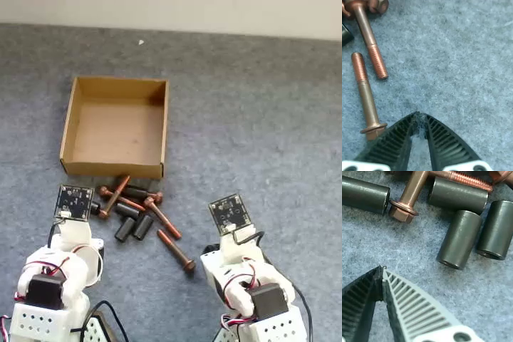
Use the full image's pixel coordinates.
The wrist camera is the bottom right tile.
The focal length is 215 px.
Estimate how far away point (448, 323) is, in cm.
8.4
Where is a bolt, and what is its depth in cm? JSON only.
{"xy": [420, 172], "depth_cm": 12.8}
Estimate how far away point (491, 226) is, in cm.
12.9
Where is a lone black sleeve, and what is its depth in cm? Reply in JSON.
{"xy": [360, 194], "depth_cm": 12.8}
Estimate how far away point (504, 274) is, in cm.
13.7
